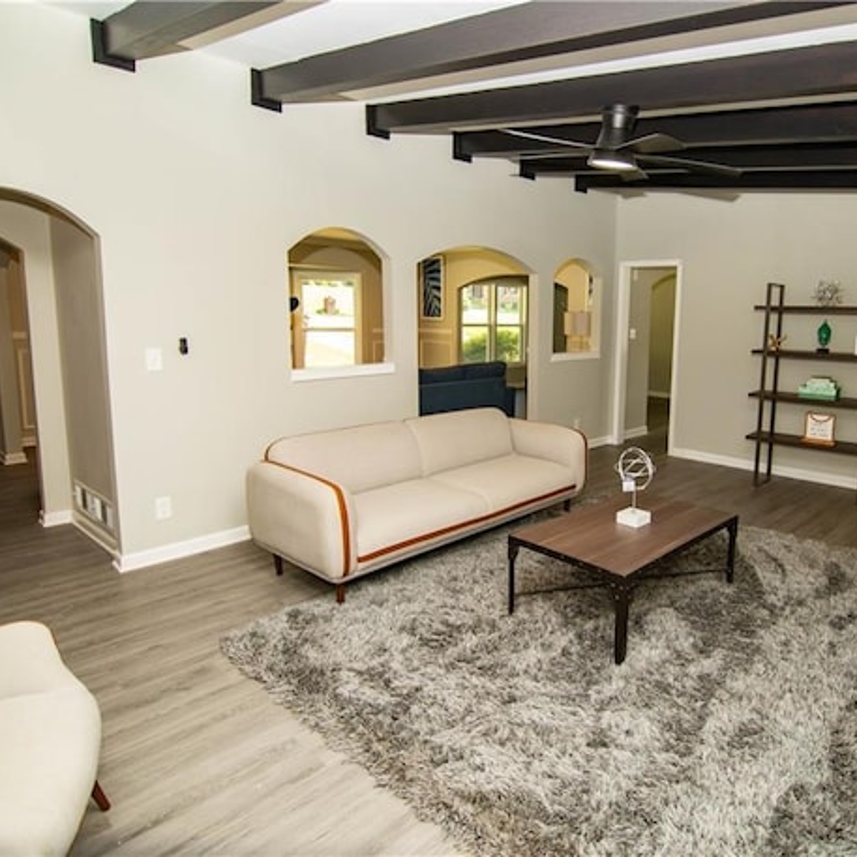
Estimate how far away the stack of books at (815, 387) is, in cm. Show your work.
Opposite edges: (798, 388), (840, 389)
True span ≈ 37.1 cm
Apparent span = √((840 - 798)² + (389 - 388)²) = 42 px
Focal length ≈ 680 px
Depth = focal length × true span / apparent span = 680 × 37.1 / 42 = 600.7 cm
